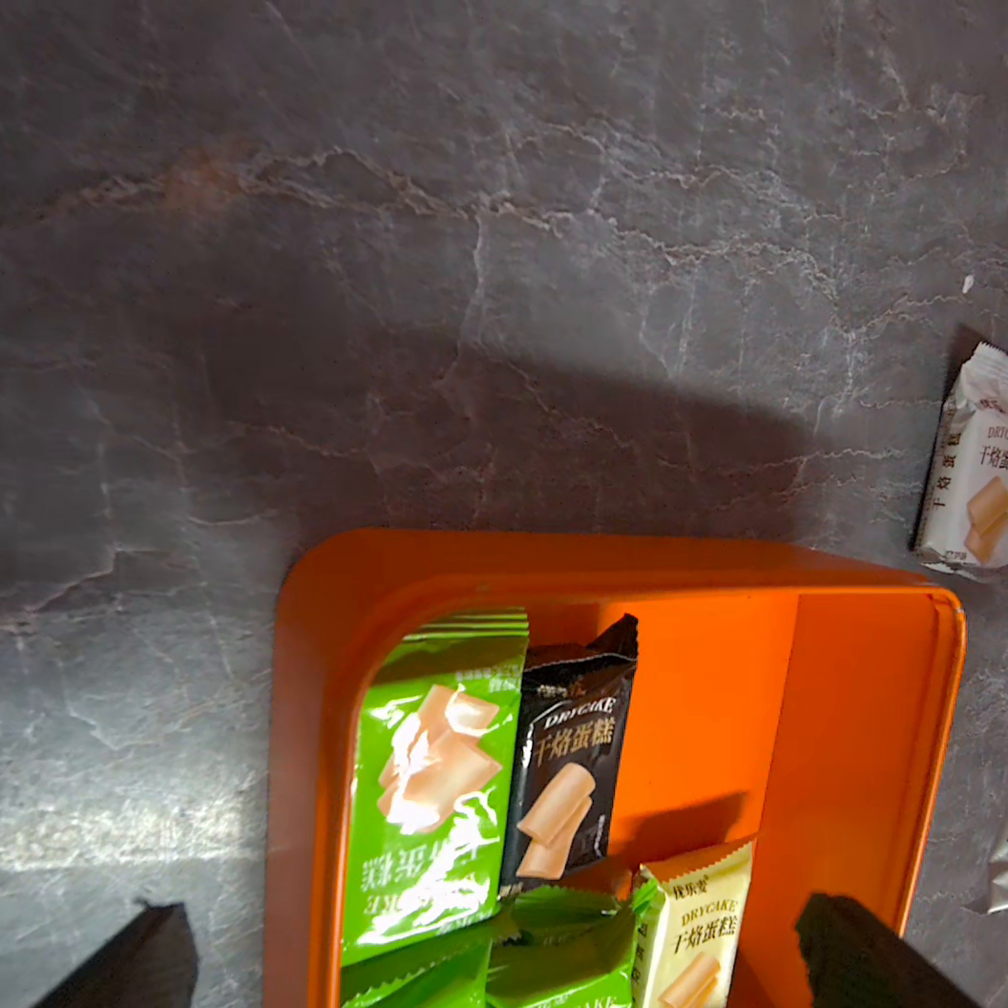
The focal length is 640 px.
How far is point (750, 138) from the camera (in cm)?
19.1
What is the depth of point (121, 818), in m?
0.147
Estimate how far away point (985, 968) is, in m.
0.396
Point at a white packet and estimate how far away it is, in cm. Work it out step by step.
Pixel: (974, 483)
Endpoints: (959, 571), (1003, 353)
Apparent size = √((1003 − 959)² + (571 − 353)²) = 222 px
True size ≈ 8.4 cm
Distance = focal length × true size ÷ apparent size = 640 × 8.4 ÷ 222 = 24.2 cm
